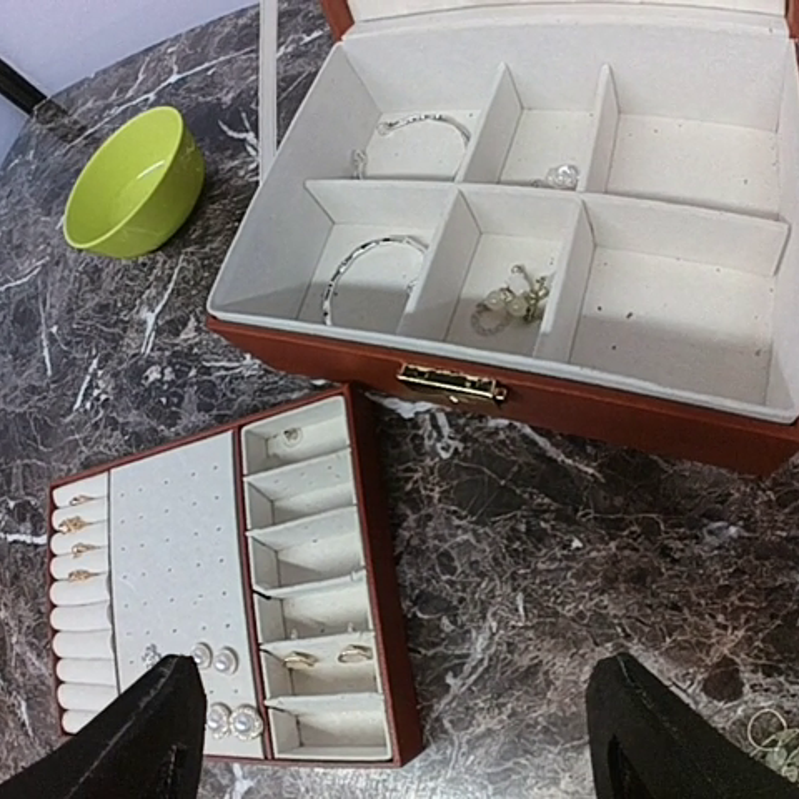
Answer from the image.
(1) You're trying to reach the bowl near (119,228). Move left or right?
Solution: left
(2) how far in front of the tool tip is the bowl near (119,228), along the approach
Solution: Looks like 25.4 cm.
